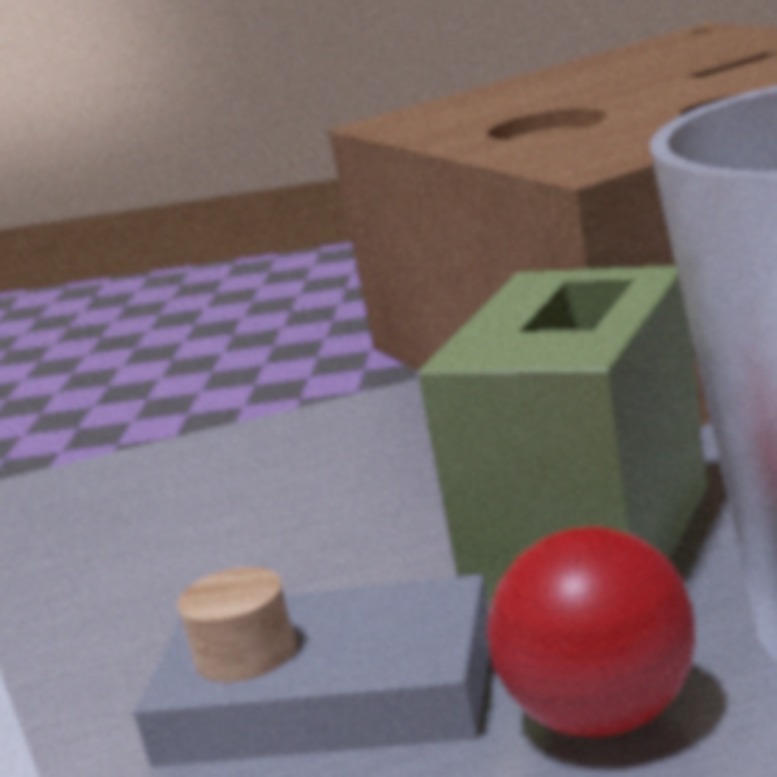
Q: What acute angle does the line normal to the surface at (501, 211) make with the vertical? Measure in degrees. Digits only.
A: 90
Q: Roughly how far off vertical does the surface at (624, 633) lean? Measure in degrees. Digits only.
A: 26
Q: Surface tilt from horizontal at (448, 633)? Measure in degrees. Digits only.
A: 0
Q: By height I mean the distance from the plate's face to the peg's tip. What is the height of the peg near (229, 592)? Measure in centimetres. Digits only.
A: 1.5
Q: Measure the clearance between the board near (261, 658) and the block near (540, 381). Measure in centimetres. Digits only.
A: 0.9
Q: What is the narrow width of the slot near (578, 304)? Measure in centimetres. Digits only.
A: 1.8
